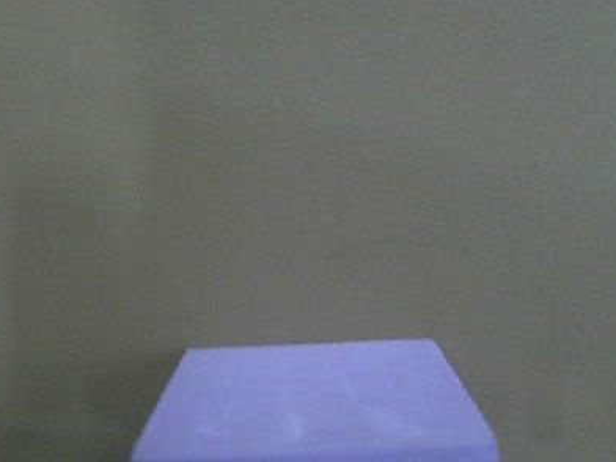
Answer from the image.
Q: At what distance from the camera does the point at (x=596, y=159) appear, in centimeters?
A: approximately 17.7 cm
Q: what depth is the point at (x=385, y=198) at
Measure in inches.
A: approximately 7.0 in
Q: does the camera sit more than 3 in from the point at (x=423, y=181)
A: yep
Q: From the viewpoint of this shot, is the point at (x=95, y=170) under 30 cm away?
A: yep
